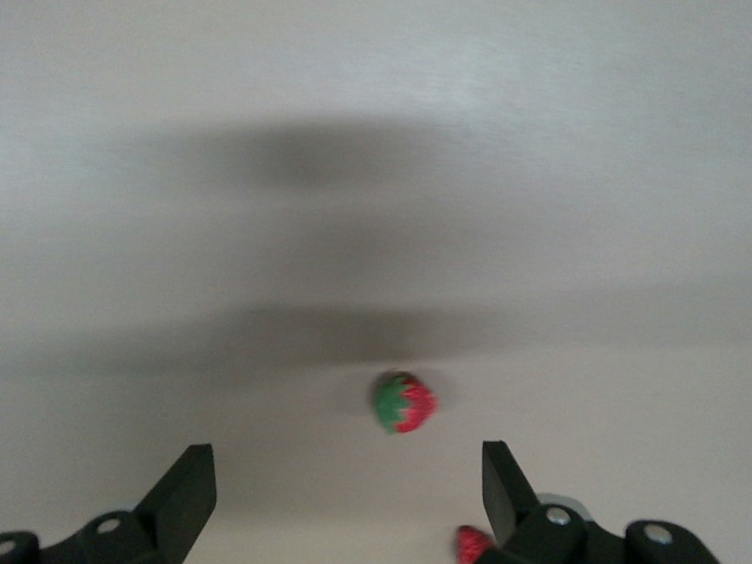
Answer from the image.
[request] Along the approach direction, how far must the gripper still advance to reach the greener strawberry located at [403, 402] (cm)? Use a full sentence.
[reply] Along the tool axis, the greener strawberry located at [403, 402] sits beyond the tool tip by 8.8 cm.
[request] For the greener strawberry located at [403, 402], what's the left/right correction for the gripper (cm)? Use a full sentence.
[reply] The left-right offset of the greener strawberry located at [403, 402] with respect to the end effector is 2.5 cm to the right.
